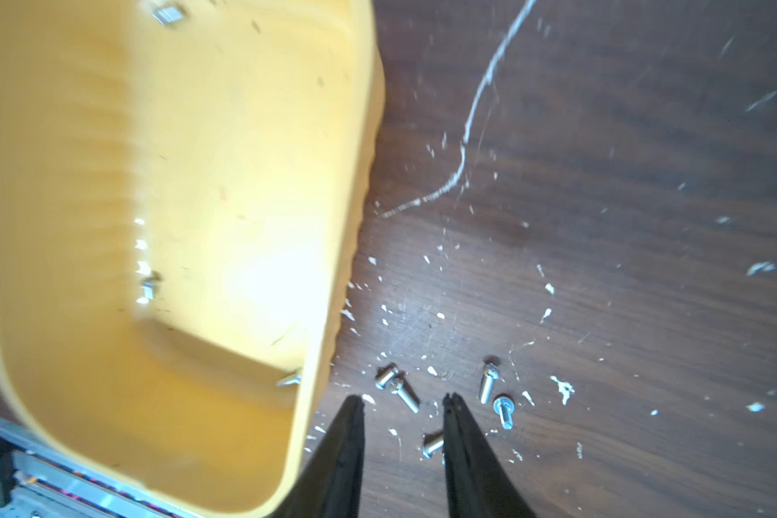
| the box at pixel (250, 149) approach depth from fingertips (centimetres) | 10.9 |
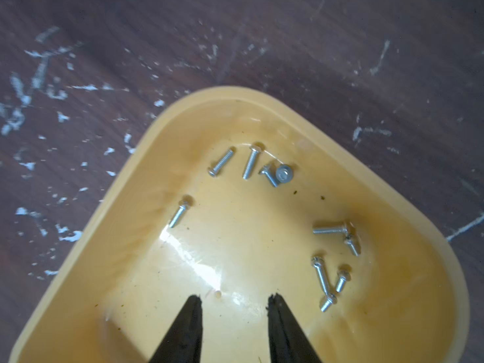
| the storage box at pixel (222, 94) approach depth from fingertips (centimetres) | 4.6 |
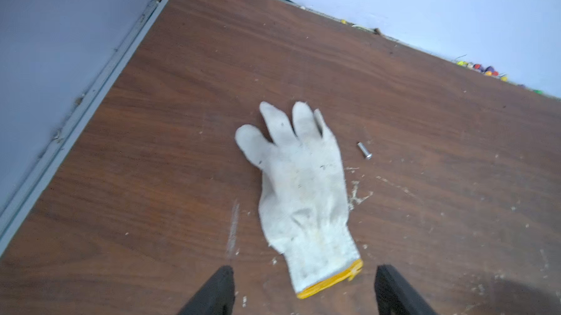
| the white glove approach depth from fingertips (centimetres) | 13.2 |
